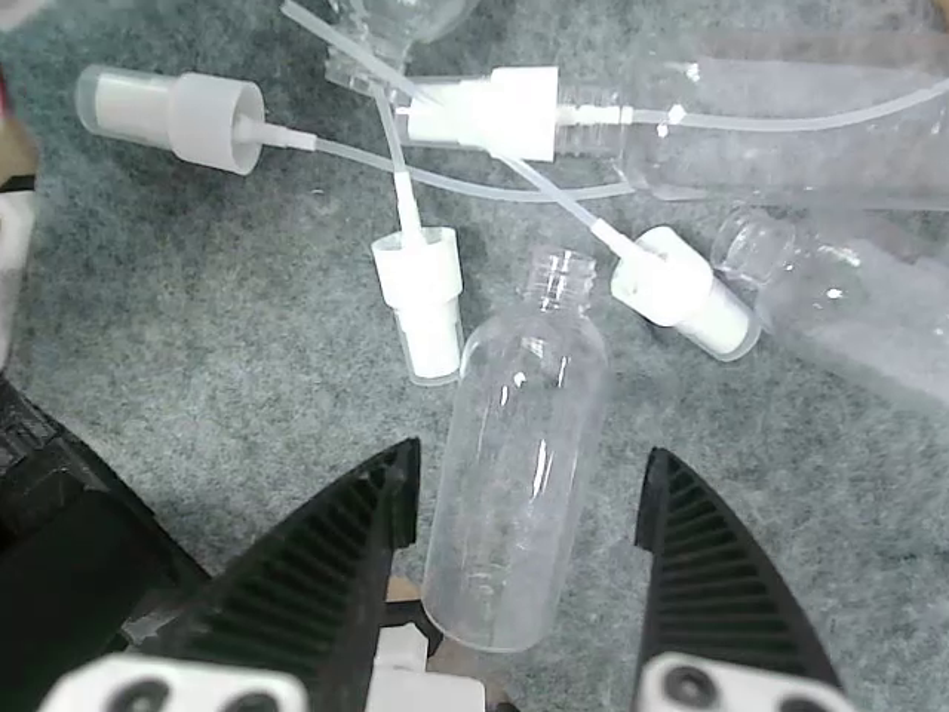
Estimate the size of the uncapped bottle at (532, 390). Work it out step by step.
Real size ≈ 13.1 cm
Opposite edges: (485, 650), (558, 248)
Apparent size = sqrt((558 - 485)^2 + (650 - 248)^2) = 409 px
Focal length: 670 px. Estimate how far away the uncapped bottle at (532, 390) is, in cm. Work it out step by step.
Depth = focal length * real size / apparent size = 670 * 13.1 / 409 = 21.5 cm
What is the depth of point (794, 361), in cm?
20.9
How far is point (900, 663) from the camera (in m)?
0.236
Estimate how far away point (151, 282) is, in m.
0.199
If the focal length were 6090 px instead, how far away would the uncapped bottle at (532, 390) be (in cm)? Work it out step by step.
Depth = focal length * real size / apparent size = 6090 * 13.1 / 409 = 195.1 cm
